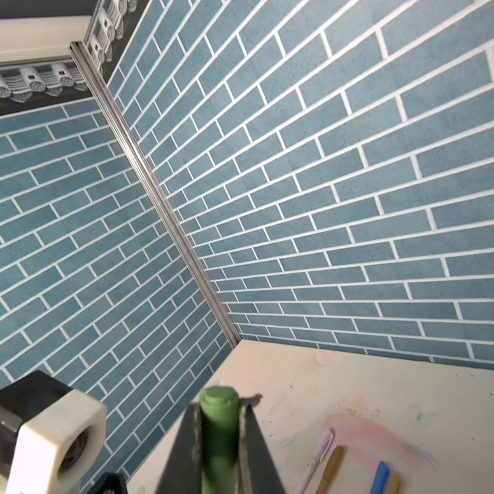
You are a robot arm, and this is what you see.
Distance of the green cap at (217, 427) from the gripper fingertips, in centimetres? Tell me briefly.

Roughly 0.9 centimetres.

